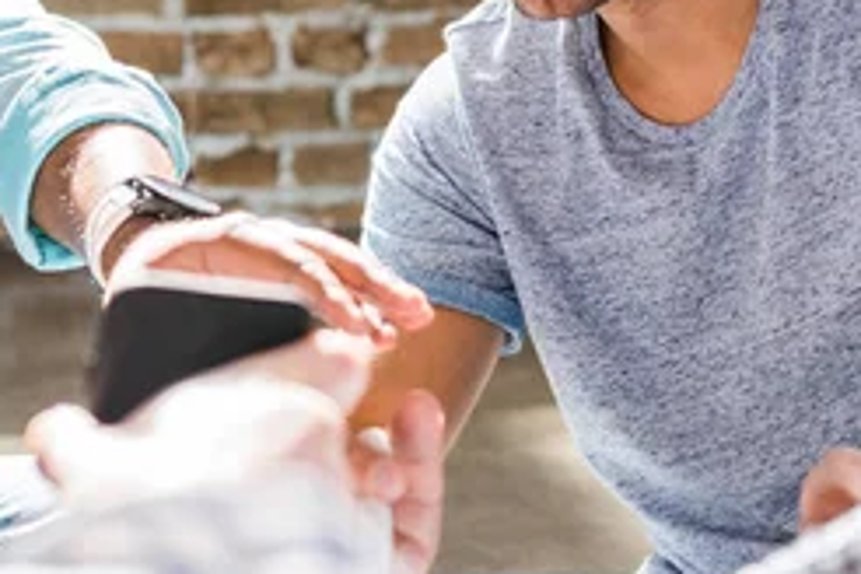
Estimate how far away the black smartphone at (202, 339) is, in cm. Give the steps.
Edges: (88, 405), (310, 305)
Real size across the view ≈ 14.2 cm
Size in pixels = √((310 - 88)² + (405 - 305)²) = 243 px
Focal length ≈ 2330 px
Depth = focal length · real size / size in pixels = 2330 · 14.2 / 243 = 136.2 cm
